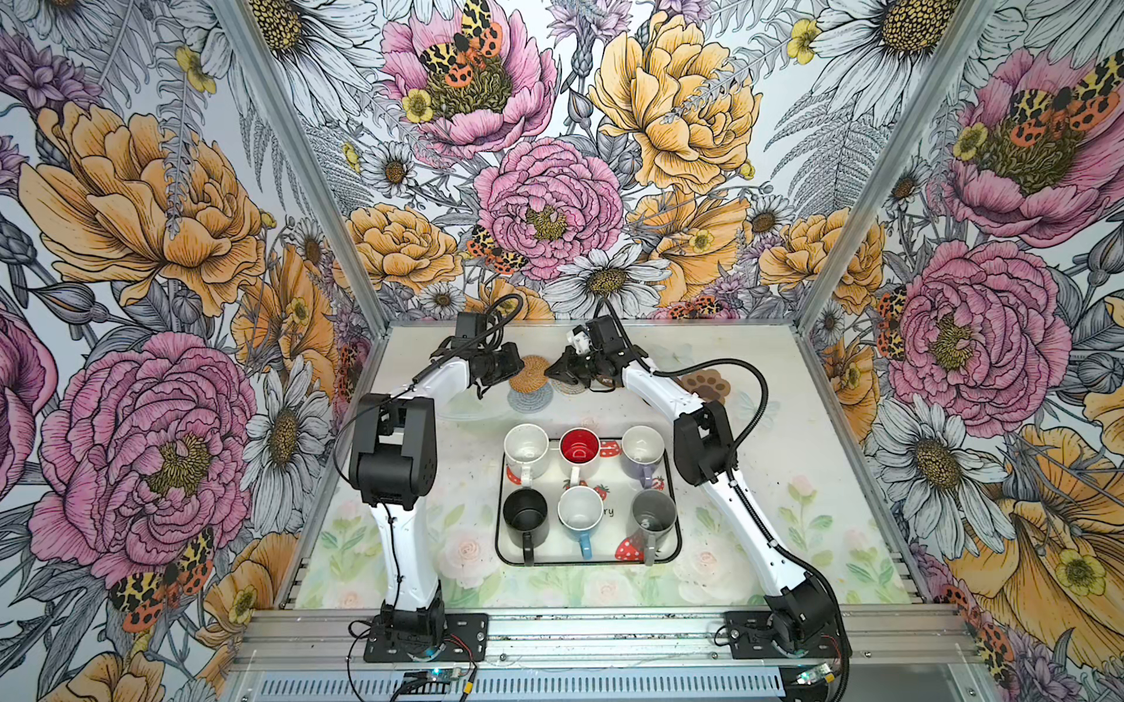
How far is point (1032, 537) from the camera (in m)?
0.66
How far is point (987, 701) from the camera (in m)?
0.71
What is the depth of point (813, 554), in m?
0.85
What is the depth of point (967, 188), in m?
0.77
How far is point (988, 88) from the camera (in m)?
0.73
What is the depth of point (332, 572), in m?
0.82
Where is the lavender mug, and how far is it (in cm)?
(642, 449), 96.9 cm
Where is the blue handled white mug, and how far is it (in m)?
(580, 509), 0.859 m
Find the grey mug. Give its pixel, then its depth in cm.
(654, 512), 85.1 cm
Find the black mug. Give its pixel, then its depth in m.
(525, 514), 0.875 m
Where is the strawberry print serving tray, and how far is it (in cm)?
(607, 516), 89.2 cm
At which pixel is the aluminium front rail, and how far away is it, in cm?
(263, 640), 76.7 cm
